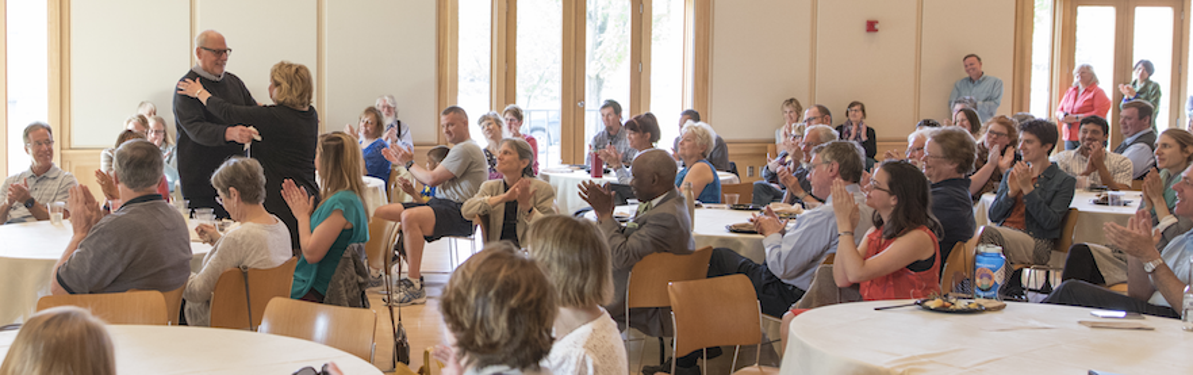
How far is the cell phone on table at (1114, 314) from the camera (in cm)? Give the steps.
Edges: (1090, 313), (1142, 315)
Physical size ≈ 14.9 cm
Size in pixels = √((1142 - 1090)² + (315 - 313)²) = 52 px
Focal length ≈ 880 px
Distance = focal length × physical size / size in pixels = 880 × 14.9 / 52 = 252.2 cm
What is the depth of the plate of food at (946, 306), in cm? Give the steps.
Edges: (915, 302), (985, 308)
Physical size ≈ 20.8 cm
Size in pixels = √((985 - 915)² + (308 - 302)²) = 70 px
Distance = focal length × physical size / size in pixels = 880 × 20.8 / 70 = 261.5 cm
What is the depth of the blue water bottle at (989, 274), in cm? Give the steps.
Edges: (989, 243), (989, 298)
Physical size ≈ 20.8 cm
Size in pixels = 298 - 243 = 55 px
Distance = focal length × physical size / size in pixels = 880 × 20.8 / 55 = 332.8 cm
